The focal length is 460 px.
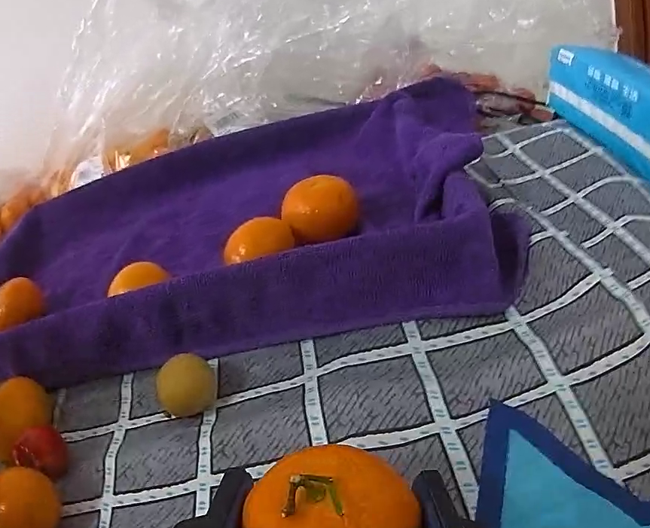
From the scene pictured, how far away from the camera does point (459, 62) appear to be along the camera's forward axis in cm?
40.6

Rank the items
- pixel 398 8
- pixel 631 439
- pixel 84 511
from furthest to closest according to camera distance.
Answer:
pixel 398 8
pixel 84 511
pixel 631 439

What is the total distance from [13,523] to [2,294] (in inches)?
6.40

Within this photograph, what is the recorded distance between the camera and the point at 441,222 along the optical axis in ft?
0.566

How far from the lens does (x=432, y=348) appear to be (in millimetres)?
170

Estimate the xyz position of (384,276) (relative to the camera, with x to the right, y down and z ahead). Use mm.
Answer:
(23, 4, 176)

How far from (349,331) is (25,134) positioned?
52.5cm

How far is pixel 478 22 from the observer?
398 millimetres

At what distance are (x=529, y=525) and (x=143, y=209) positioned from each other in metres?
0.338

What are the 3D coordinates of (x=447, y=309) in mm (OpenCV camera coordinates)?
(48, 17, 176)

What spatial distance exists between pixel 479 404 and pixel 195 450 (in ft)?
0.332

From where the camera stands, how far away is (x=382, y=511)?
0.084 metres

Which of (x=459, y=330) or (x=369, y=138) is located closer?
(x=459, y=330)

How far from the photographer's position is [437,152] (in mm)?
224

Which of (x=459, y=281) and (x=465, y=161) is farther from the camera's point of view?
(x=465, y=161)

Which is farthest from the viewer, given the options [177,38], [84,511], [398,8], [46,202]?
[177,38]

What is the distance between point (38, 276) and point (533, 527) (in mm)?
356

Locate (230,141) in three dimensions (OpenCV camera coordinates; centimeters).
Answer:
(-7.3, -9.8, 35.0)

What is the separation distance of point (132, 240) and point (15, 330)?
0.419 ft

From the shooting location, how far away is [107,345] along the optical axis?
0.188 metres

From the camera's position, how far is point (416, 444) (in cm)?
13.5

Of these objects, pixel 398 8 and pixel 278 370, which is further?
pixel 398 8

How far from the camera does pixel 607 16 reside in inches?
17.47
